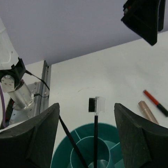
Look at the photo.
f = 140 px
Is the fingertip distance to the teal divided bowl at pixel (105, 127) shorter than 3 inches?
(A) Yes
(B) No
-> B
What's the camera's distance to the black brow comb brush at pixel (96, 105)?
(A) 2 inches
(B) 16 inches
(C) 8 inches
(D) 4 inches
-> C
